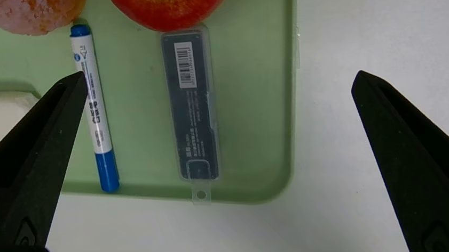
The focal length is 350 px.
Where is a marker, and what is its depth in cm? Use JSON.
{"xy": [82, 40], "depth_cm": 26.5}
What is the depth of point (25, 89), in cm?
30.8
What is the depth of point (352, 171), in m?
0.275
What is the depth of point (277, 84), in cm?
26.3
